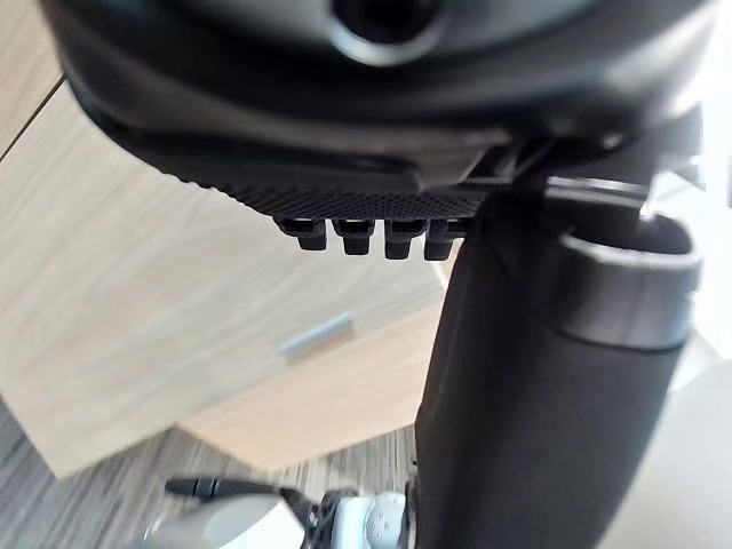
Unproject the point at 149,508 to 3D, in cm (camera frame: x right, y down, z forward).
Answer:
(-51.8, 48.5, 76.1)

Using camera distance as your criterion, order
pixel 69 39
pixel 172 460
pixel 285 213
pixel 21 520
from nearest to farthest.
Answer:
pixel 69 39 → pixel 285 213 → pixel 21 520 → pixel 172 460

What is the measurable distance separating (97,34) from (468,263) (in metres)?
0.057

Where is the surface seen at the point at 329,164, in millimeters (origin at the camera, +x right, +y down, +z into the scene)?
(-7, -18, 47)

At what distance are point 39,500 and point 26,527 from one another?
0.046 metres

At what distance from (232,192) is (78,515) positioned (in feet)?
3.066

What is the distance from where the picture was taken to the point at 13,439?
60.6cm

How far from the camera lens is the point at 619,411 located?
0.048 meters

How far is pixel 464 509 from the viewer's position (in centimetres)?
6.3

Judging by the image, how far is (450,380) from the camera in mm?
64

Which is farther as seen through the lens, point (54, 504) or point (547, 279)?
point (54, 504)

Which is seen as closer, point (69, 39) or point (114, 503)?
point (69, 39)

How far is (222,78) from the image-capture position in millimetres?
38

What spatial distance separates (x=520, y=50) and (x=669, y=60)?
17mm

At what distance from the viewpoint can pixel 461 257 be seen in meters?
0.065

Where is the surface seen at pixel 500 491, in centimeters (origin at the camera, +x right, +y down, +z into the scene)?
(2.0, 3.4, 5.8)

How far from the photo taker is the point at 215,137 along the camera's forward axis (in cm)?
4.5

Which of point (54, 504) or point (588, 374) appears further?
point (54, 504)

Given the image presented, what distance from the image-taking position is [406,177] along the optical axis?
0.049 metres

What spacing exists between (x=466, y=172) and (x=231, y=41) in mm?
32

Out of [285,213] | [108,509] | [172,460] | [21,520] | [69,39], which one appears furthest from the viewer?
[172,460]

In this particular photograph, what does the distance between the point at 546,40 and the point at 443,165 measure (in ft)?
0.055

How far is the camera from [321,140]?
4.3 centimetres
